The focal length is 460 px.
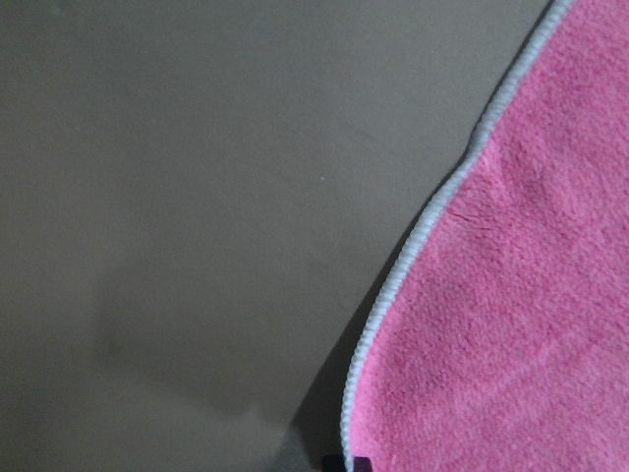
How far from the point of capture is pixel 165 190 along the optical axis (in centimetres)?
16.9

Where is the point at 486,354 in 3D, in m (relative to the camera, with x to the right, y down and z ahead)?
(0.062, 0.042, 0.165)

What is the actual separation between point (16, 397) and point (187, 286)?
75mm

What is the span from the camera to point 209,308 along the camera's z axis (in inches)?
6.65

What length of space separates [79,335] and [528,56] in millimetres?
197

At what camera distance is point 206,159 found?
0.169 metres

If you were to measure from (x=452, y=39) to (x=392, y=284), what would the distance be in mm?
94

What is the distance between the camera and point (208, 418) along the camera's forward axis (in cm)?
16.9

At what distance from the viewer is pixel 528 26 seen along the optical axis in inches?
6.73

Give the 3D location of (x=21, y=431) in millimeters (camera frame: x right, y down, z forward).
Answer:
(-109, 72, 168)

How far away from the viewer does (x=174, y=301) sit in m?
0.169

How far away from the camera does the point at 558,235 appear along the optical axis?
0.547 feet

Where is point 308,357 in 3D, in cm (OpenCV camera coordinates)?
(-0.2, 4.4, 16.9)

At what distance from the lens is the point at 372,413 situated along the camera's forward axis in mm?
163

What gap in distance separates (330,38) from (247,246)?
8.3cm

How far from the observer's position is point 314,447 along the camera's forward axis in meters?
0.169

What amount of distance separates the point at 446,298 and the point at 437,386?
3.2 cm

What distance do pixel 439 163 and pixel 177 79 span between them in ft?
0.336
